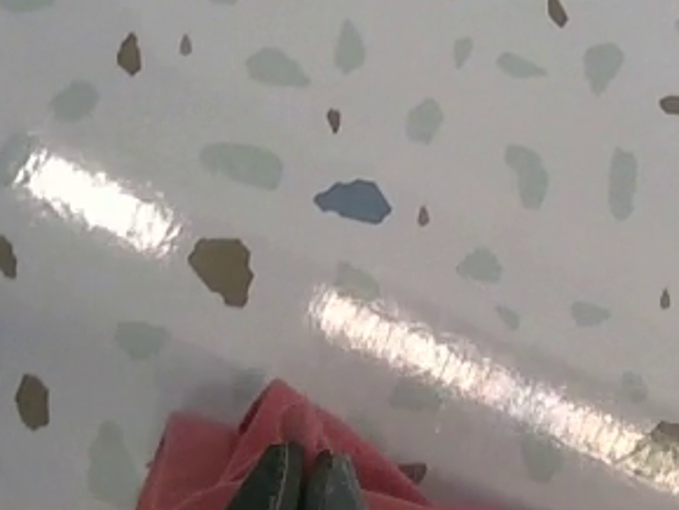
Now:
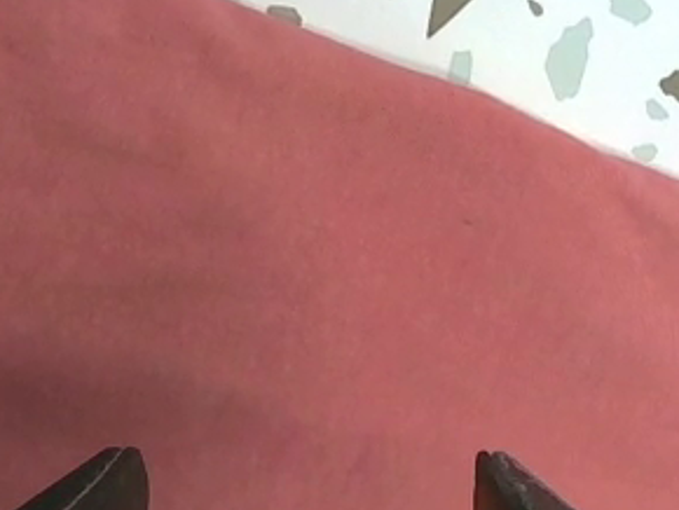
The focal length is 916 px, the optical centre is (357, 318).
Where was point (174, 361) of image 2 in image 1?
out of view
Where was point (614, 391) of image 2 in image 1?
out of view
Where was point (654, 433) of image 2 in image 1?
out of view
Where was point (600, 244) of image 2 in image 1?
out of view
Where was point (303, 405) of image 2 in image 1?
out of view
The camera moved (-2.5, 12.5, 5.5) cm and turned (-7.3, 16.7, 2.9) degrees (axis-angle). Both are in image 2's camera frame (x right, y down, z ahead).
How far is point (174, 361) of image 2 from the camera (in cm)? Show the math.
Same point in image 1: out of view, so can't triangulate
Depth by eye: about 19.9 cm
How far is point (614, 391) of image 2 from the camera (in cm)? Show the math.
Same point in image 1: out of view, so can't triangulate
Depth by eye: about 25.4 cm
